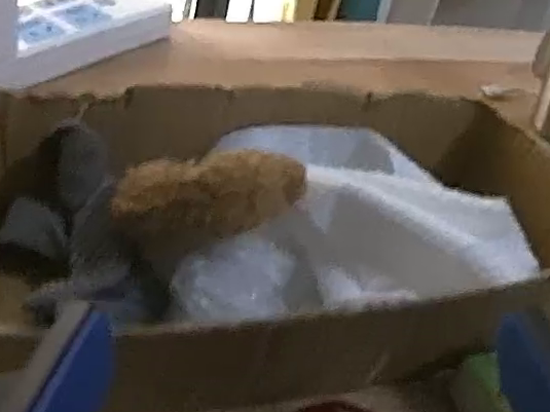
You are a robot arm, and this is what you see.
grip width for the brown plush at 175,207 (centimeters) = 2.9
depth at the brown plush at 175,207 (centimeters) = 20.6
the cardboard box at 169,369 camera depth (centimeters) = 18.2
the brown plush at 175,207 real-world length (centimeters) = 7.0
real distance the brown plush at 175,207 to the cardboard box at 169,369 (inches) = 2.1
